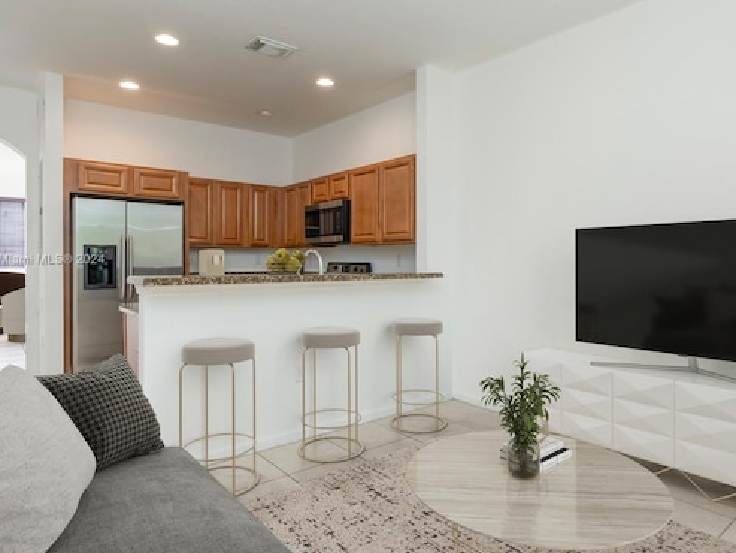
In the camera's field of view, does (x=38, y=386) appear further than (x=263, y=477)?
No

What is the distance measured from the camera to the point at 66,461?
1.46 meters

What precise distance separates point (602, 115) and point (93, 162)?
4447 millimetres

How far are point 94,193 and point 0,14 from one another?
1.75 metres

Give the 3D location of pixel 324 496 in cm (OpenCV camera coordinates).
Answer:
(-22, 112, 261)

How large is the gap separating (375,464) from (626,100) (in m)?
2.79

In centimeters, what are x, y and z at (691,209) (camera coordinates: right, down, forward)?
(191, -39, 285)

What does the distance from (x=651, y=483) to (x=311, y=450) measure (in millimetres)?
2100

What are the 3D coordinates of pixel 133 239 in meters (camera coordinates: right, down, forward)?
(-2.23, -0.35, 4.88)

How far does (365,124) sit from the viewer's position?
5439 millimetres

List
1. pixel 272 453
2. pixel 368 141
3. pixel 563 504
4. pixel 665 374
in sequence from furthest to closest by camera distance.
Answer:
pixel 368 141, pixel 272 453, pixel 665 374, pixel 563 504

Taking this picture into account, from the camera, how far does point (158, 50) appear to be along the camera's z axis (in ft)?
12.5

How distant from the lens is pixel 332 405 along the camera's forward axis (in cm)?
367

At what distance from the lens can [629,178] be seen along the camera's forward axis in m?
3.15

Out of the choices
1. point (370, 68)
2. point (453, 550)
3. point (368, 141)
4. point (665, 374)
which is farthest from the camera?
point (368, 141)

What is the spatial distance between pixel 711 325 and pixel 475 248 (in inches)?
76.5

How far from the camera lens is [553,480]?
1.77 metres

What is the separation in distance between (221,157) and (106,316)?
239cm

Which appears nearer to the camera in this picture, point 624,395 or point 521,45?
point 624,395

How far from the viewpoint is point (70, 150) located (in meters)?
5.10

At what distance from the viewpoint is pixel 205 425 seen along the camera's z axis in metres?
3.07

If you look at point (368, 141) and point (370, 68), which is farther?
point (368, 141)

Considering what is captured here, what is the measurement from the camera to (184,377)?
3.05m
